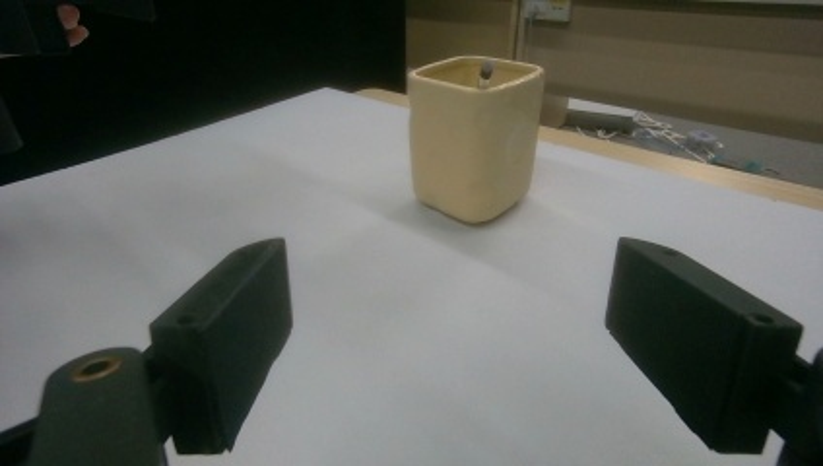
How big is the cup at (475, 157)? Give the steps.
Actual size: about 14.0 cm
Edges: (475, 57), (475, 222)
Size in pixels = 222 - 57 = 165 px
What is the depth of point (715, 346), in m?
0.068
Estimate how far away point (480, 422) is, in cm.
20.0
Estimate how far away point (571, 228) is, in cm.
33.1
